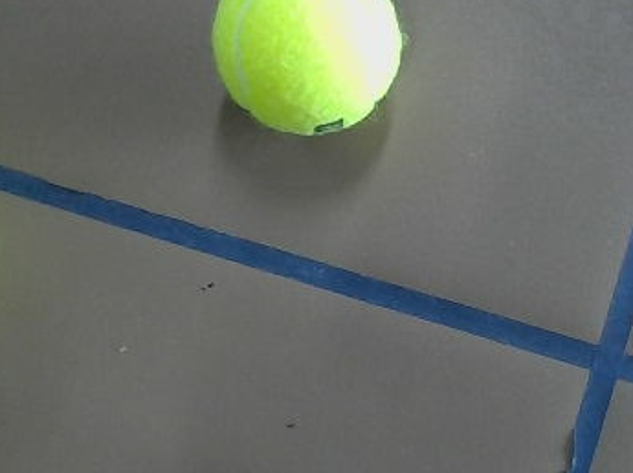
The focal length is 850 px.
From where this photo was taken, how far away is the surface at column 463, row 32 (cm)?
34.7 centimetres or so.
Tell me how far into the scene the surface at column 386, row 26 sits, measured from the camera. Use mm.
Around 303 millimetres.
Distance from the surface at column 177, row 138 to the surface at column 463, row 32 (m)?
About 0.125 metres.
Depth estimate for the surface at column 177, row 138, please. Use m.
About 0.360 metres from the camera.
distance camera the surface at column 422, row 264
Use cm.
About 33.2 centimetres.
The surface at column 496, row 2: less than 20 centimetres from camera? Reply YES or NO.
NO.
